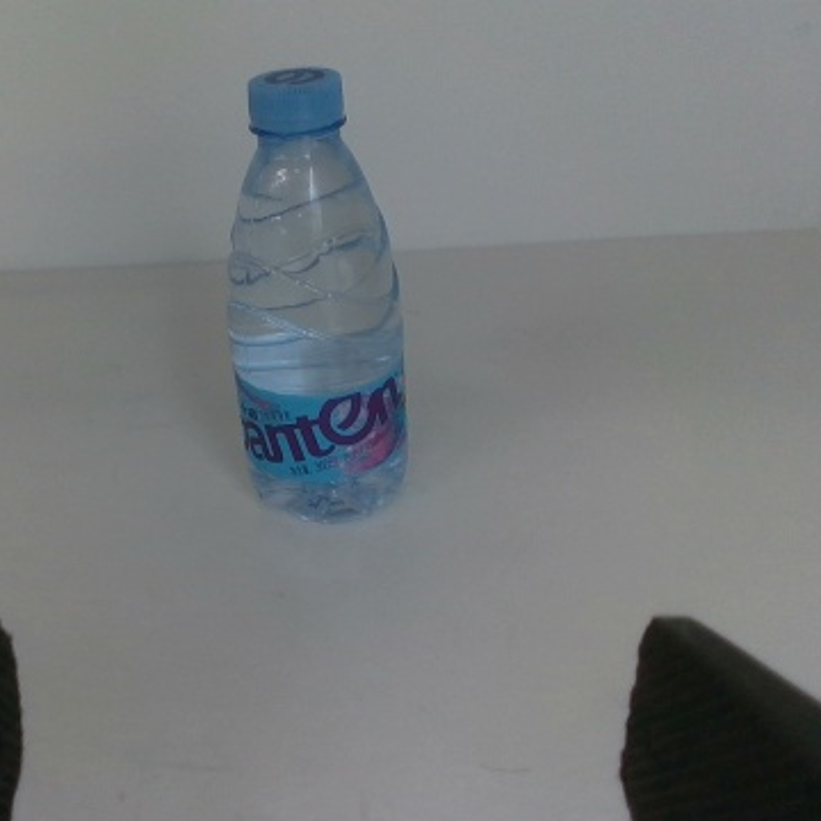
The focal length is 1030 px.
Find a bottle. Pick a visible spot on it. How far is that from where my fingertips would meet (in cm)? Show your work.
Where the fingertips would meet: pixel (329, 686), depth ≈ 11.9 cm
Bottle: pixel (313, 318), depth ≈ 35.6 cm
Forward = object depth − fingertip depth = 35.6 − 11.9 = 23.7 cm
Right of the fingertips ≈ 0.8 cm
Down from the fingertips ≈ -6.4 cm
Distance = √(forward² + right² + down²) = √(23.7² + 0.8² + (-6.4)²) = 24.6 cm
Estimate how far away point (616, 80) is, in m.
0.569
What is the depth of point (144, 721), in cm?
33.1
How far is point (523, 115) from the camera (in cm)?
58.5
